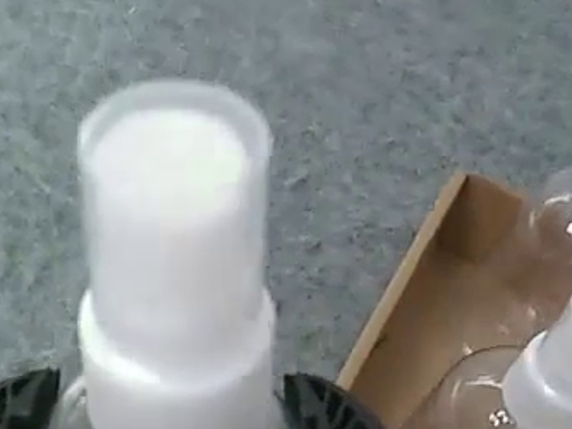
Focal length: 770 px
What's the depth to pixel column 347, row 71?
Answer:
38.5 cm.
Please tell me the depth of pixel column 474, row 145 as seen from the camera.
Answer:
37.0 cm.
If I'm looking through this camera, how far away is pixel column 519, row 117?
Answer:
38.2 cm.
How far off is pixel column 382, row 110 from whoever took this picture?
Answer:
37.4 cm.
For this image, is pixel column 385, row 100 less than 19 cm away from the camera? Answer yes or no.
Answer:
No.
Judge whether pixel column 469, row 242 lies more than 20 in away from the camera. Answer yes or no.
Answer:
No.
